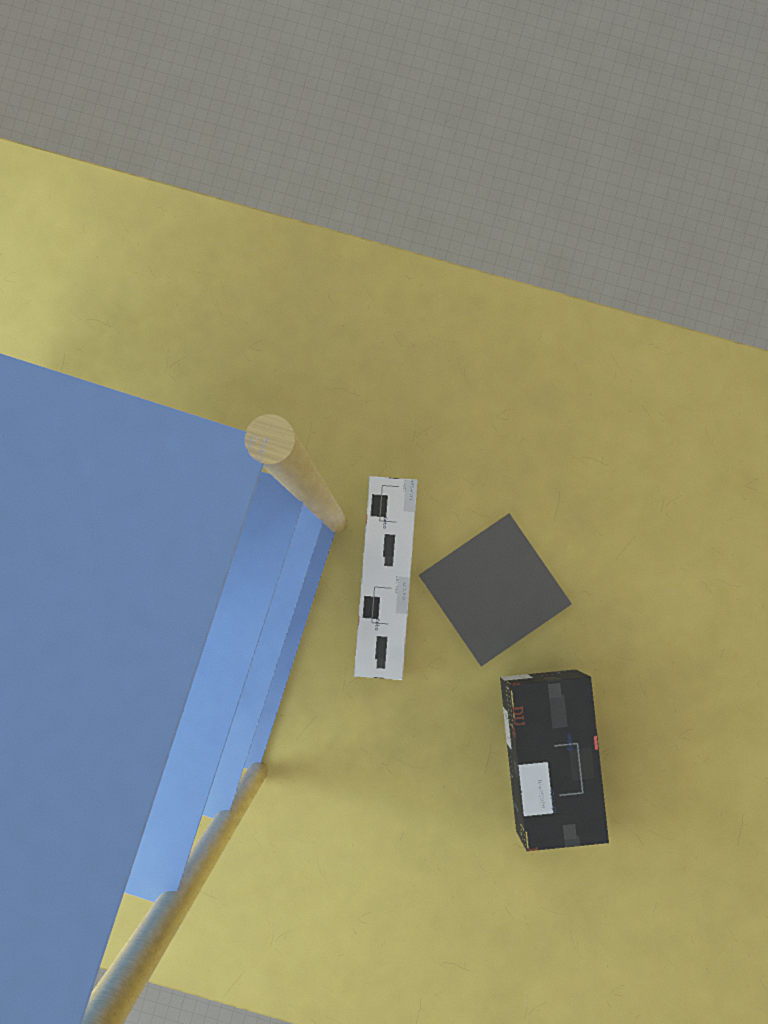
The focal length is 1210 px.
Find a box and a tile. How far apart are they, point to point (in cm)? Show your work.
Box: pixel (385, 578), depth ≈ 110.4 cm
Tile: pixel (495, 589), depth ≈ 113.6 cm
Difference in the image plane ≈ 10.4 cm
Depth difference = 113.6 - 110.4 = 3.2 cm
Distance = √(difference in the image plane² + depth difference²) = √(10.4² + 3.2²) = 10.9 cm
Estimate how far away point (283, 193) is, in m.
1.890
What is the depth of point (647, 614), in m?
1.139
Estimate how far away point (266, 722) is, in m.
1.126
